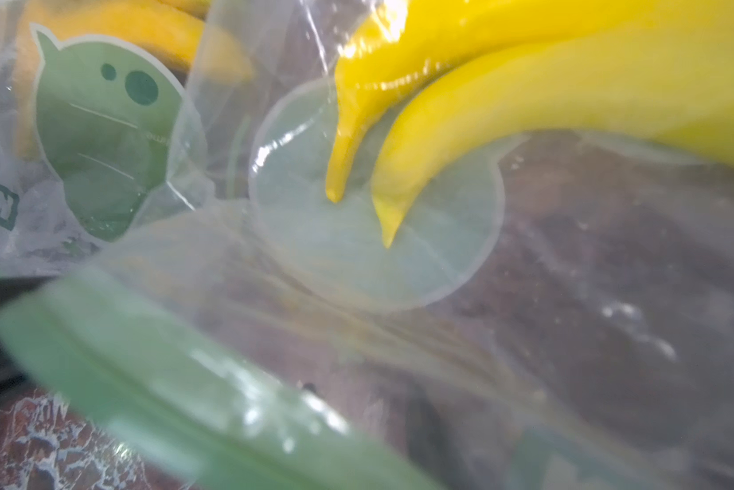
Considering only vertical motion in the image, which direction moves the gripper toward the banana at (486, 4)?
A: down
B: up
B
Is the gripper located right or left of the bag at (524, 320) in the camera view?
A: left
B: right
A
Tell me if the gripper is on the right or left side of the banana at (486, 4) as shown in the photo.
A: right
B: left
B
The bag at (524, 320) doesn't move. Which direction in the frame, up or down, does the banana at (486, 4) have to travel to reach it?
A: up
B: down
B
